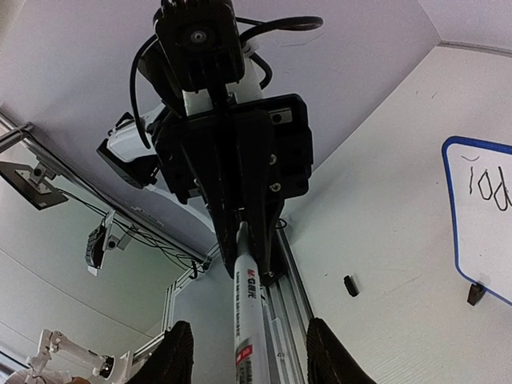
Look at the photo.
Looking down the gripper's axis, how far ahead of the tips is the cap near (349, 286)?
266 mm

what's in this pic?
A black robot gripper holds a white marker-like stick over a pale table, with part of a blue-edged board with dark handwriting at the right.

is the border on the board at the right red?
No, it's blue.

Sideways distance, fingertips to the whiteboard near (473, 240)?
right 248 mm

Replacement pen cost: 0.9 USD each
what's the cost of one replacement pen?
A replacement pen costs 0.9 USD.

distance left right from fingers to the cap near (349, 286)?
right 175 mm

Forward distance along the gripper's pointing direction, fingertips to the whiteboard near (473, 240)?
125 mm

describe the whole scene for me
A robot arm with black fingers and cables grips a white pen-like stick in the middle of a tilted view. A pale tabletop on the right has two small dark pieces and part of a board with writing on it. Metal framing, mounted devices and another white robot arm show on the left, and the tips of the camera's own gripper poke in at the bottom.

